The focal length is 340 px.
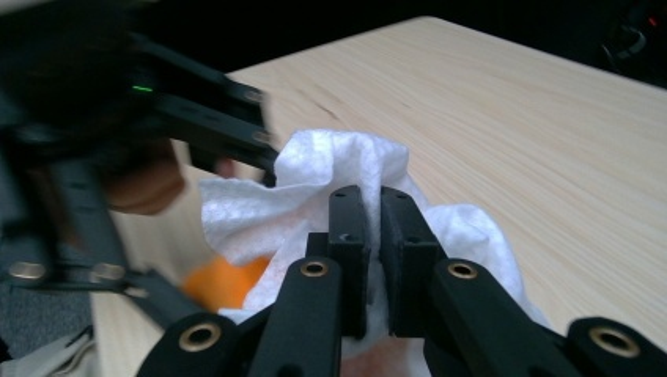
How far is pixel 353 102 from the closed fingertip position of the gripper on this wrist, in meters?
0.319

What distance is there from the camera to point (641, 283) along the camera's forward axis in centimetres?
22.0

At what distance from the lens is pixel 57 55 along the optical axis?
114 mm

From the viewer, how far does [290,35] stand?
0.691m

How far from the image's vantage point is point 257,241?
0.107 m

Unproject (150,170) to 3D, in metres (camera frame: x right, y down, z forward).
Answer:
(-0.090, -0.009, 0.168)

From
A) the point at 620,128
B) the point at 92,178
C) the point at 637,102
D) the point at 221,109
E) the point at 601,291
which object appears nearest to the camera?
the point at 92,178

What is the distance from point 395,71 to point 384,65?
2.7 cm

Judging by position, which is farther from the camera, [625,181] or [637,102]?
[637,102]

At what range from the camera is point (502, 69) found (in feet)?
1.487

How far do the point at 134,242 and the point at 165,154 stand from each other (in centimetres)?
13.8

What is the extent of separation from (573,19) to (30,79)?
1788 millimetres

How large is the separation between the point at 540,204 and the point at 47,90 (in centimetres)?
31.2

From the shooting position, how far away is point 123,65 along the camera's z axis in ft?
0.450

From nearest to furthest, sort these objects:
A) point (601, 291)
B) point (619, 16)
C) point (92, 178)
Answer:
point (92, 178) < point (601, 291) < point (619, 16)

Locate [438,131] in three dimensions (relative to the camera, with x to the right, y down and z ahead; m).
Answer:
(0.110, -0.060, 0.358)

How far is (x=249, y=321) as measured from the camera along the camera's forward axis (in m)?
0.063

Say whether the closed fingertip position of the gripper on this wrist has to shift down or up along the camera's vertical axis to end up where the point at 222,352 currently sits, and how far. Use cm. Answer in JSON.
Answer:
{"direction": "down", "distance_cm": 1.8}

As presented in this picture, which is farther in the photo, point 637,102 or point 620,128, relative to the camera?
point 637,102

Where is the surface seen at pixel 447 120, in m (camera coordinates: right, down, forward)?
(0.125, -0.075, 0.373)

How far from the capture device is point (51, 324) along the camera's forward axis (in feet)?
3.126

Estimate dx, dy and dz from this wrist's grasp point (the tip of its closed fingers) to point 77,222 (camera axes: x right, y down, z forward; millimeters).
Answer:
(-97, 5, 5)

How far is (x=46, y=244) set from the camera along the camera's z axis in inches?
4.51

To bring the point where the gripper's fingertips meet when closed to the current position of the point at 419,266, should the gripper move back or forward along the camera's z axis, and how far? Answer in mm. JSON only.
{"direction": "back", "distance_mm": 39}

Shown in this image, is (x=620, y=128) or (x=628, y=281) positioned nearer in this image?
(x=628, y=281)

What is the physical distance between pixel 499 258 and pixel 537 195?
0.230 metres

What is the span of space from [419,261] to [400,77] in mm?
419
